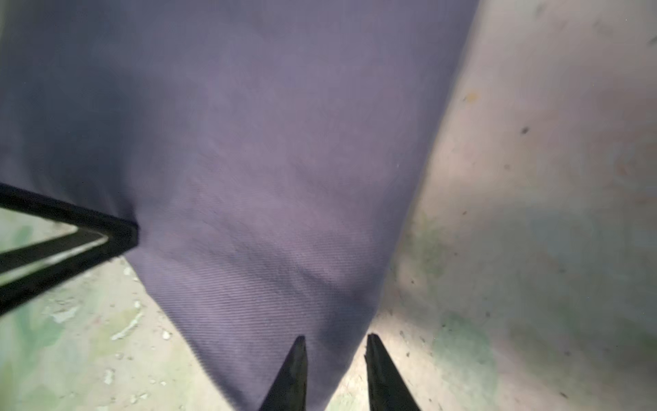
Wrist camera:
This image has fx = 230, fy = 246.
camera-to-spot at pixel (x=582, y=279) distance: 11.5 cm
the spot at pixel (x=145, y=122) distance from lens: 15.5 cm
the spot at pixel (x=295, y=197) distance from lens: 13.3 cm
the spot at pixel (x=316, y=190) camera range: 13.1 cm
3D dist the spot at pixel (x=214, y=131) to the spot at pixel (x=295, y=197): 6.6 cm
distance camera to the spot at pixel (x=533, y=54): 12.5 cm
